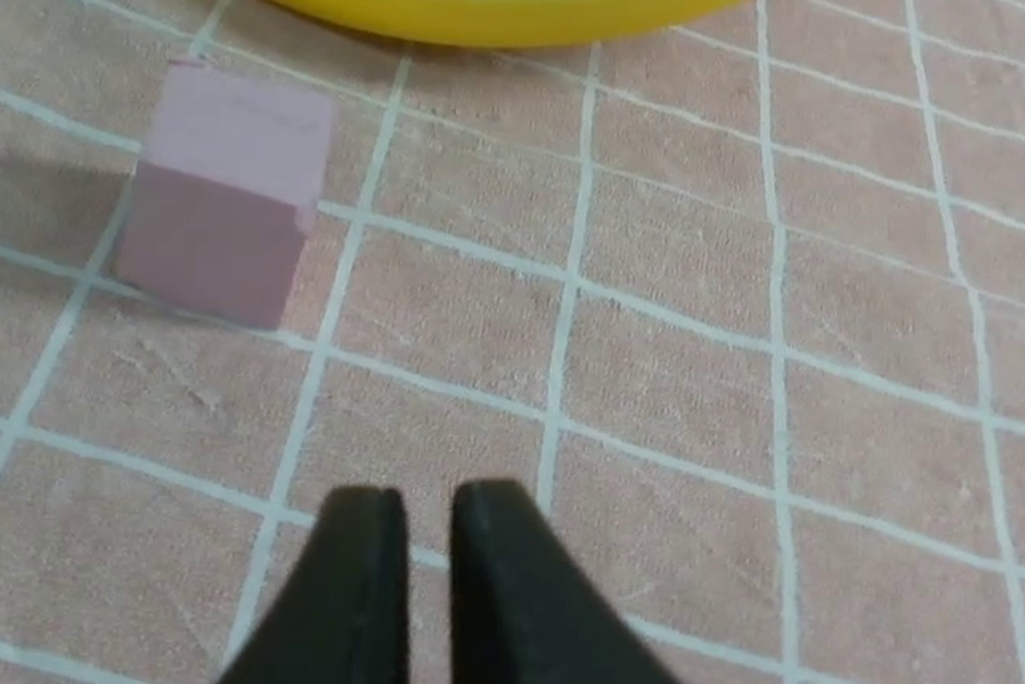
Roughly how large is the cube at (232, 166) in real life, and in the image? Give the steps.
Real size ≈ 4.6 cm
Edges: (193, 309), (256, 80)
Apparent size = √((256 - 193)² + (309 - 80)²) = 238 px
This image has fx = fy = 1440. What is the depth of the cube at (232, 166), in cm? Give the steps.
Distance from the camera = focal length × real size / apparent size = 1440 × 4.6 / 238 = 27.8 cm
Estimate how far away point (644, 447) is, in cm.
28.8
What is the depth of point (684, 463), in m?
0.287
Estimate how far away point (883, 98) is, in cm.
40.2
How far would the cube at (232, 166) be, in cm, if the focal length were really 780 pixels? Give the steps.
Distance from the camera = focal length × real size / apparent size = 780 × 4.6 / 238 = 15.1 cm
